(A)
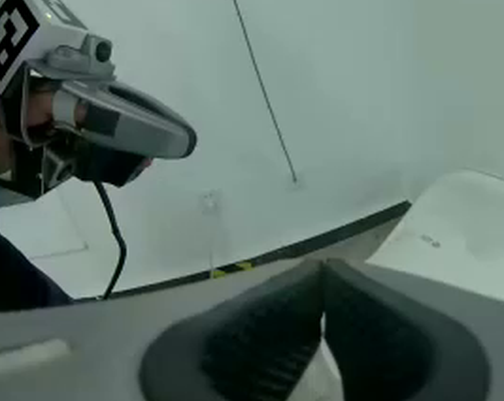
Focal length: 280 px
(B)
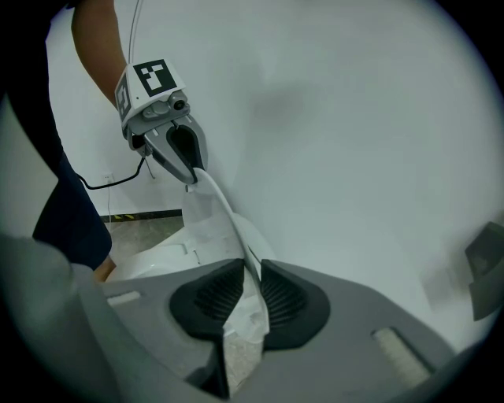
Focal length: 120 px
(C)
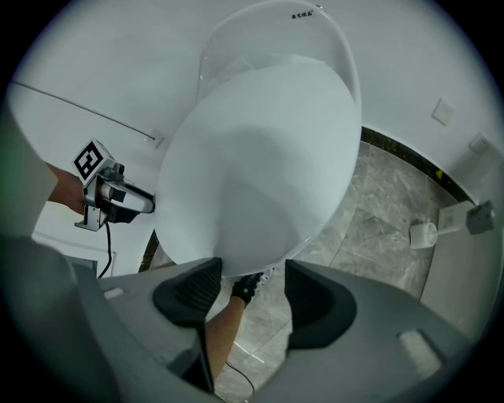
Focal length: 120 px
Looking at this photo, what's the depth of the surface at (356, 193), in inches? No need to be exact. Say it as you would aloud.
seventeen inches

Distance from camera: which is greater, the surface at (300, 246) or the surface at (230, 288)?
the surface at (230, 288)

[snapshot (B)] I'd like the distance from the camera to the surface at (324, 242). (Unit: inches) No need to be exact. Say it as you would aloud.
fifteen inches

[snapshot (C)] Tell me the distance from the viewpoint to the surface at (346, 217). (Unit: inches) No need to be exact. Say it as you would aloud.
seventeen inches

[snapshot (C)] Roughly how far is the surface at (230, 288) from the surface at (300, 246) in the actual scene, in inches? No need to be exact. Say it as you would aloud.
twenty-three inches

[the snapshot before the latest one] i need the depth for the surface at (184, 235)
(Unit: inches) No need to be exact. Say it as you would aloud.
seventeen inches

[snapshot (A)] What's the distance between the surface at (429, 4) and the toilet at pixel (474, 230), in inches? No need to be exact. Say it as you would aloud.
thirty-four inches

